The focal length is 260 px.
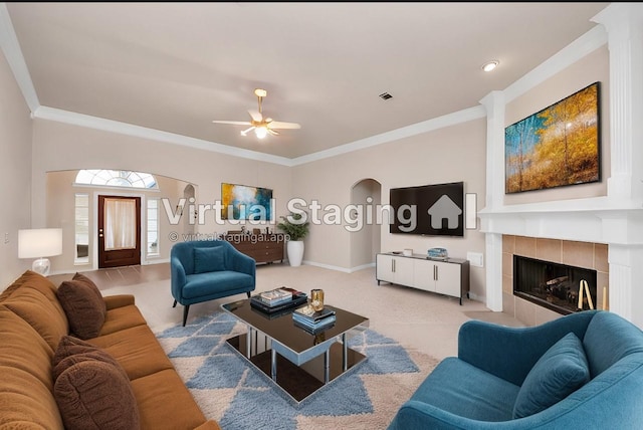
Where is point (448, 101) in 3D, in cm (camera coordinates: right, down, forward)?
(183, -163, 376)

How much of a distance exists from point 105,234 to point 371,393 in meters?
7.37

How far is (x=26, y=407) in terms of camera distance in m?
0.73

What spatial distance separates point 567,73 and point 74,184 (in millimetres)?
8780

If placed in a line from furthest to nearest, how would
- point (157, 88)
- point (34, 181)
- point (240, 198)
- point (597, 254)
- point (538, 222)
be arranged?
point (240, 198) > point (34, 181) > point (157, 88) > point (538, 222) > point (597, 254)

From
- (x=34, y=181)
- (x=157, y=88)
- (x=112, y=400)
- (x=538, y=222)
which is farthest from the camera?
(x=34, y=181)

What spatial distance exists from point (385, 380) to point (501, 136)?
3335 millimetres

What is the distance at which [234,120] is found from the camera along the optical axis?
4395 mm

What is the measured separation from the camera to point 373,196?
258 inches

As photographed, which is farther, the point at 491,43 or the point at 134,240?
the point at 134,240

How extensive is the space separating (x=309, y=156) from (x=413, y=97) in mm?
3504

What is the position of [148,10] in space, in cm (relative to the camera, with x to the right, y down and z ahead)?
(-139, -164, 209)

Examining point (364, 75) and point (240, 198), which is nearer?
point (364, 75)

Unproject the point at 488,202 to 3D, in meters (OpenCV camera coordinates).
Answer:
(2.35, -0.18, 3.68)

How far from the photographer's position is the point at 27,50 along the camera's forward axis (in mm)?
2619

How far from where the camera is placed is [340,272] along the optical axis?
19.2 feet

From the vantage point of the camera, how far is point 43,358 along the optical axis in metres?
1.11

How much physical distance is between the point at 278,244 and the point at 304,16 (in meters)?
5.20

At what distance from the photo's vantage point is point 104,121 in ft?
14.8

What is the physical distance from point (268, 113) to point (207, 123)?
1259 millimetres

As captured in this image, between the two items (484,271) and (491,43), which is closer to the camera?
(491,43)

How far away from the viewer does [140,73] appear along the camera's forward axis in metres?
3.02

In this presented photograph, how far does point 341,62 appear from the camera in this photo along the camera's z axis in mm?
2793
